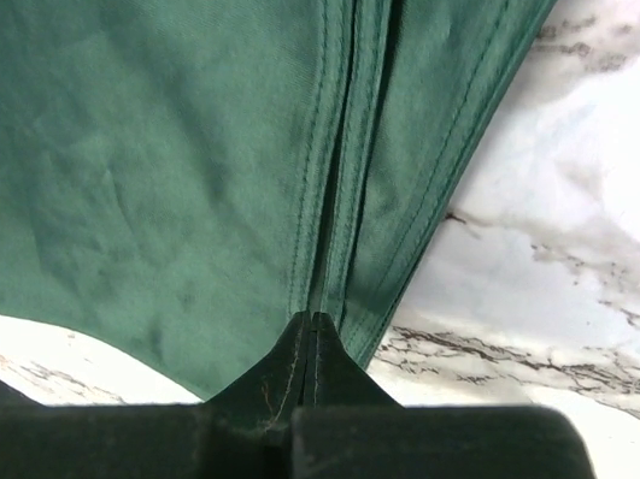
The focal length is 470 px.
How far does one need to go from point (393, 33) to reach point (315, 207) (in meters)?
0.05

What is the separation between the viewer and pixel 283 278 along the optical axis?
0.16 m

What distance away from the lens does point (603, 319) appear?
12.2 cm

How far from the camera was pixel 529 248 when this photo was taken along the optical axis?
0.12 meters

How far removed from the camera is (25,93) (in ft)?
0.56

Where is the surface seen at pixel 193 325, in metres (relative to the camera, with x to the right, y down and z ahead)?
(-0.057, 0.039, 0.212)

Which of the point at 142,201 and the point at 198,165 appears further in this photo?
the point at 142,201

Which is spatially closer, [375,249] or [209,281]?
[375,249]

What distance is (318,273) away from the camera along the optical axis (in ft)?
0.50

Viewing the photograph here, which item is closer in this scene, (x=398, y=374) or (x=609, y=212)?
(x=609, y=212)

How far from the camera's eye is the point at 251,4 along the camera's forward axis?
0.372 ft

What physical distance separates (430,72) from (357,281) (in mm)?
67

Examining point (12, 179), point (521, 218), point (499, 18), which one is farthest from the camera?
point (12, 179)

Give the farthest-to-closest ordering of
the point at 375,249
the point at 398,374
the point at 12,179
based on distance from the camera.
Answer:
1. the point at 12,179
2. the point at 398,374
3. the point at 375,249

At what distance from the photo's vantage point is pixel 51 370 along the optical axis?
0.36 meters

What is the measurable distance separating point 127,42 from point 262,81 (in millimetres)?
45

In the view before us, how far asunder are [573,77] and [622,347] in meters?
0.07

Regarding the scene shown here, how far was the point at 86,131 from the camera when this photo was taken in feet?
0.55

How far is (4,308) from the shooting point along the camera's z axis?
10.83 inches

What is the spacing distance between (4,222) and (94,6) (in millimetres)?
143

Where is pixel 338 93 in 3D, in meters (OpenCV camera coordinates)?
(0.004, -0.035, 0.114)

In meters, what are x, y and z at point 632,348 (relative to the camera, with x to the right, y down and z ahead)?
(0.084, 0.029, 0.123)

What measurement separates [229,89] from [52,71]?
7.1 cm
